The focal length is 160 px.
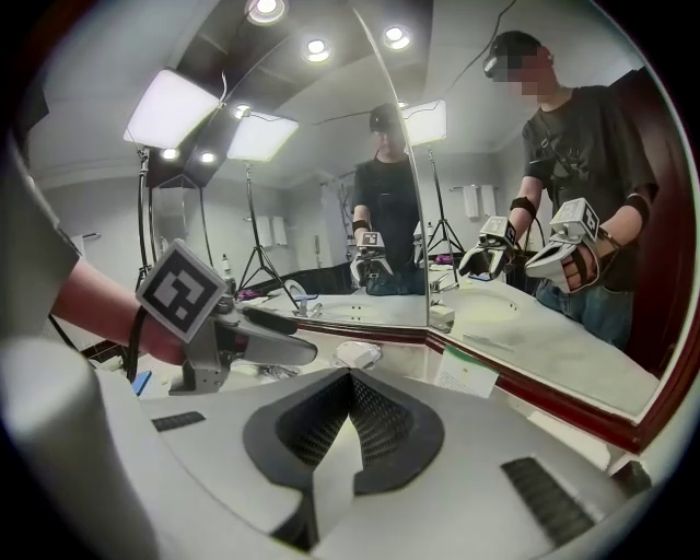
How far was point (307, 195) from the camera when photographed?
195.2 cm

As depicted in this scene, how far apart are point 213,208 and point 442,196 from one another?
98.26 inches

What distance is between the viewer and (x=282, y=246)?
6.680 ft

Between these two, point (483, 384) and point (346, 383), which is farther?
point (483, 384)

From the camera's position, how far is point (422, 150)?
155.2 cm

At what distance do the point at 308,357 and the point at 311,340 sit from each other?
0.964 feet

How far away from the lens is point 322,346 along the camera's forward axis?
439 mm

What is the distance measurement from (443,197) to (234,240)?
2.386 meters

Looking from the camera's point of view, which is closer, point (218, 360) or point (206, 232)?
point (218, 360)

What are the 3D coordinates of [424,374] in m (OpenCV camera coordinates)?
(0.156, 0.201, 0.316)

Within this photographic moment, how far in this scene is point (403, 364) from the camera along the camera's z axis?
337 mm

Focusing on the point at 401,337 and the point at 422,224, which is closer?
the point at 422,224

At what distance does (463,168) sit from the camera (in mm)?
1511

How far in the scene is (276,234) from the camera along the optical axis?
1.922 meters

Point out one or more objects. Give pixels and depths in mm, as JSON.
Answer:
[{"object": "dish", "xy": [358, 353], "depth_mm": 340}]

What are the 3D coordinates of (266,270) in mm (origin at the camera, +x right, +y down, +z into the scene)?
(-567, -78, 989)

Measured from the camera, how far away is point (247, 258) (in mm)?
1578

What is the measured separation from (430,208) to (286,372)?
206.0 cm
